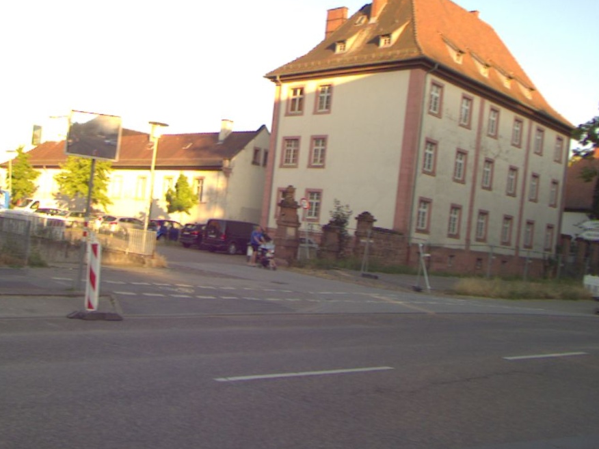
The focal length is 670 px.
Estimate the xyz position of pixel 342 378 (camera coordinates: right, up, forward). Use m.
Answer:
(0.47, -1.71, 7.94)

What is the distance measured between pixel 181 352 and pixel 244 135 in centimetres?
4459

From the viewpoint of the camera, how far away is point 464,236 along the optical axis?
45.1 metres

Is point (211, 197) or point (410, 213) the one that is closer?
point (410, 213)

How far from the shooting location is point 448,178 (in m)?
42.9

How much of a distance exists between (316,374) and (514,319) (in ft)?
41.0

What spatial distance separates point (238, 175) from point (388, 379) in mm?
41910

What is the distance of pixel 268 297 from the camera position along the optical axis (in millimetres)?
17093

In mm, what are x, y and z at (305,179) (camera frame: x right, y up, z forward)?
(243, 2781, 44191)

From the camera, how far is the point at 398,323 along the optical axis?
49.3 ft

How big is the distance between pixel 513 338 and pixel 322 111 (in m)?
30.9

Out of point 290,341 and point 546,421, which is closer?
point 546,421

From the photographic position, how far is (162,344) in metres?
8.82

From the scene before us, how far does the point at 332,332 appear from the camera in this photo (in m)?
12.3

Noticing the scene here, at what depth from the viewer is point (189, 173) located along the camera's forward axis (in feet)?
169

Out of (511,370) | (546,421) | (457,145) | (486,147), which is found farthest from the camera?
(486,147)

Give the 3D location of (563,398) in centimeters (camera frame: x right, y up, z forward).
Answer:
(309, -201, 868)

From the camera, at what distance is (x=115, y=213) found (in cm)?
5751

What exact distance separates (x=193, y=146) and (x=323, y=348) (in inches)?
1796

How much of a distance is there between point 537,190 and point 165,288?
1690 inches

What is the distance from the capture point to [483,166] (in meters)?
46.4

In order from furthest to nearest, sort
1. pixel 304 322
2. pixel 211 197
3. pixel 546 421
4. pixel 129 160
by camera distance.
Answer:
pixel 129 160 > pixel 211 197 > pixel 304 322 > pixel 546 421

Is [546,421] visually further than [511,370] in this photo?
No
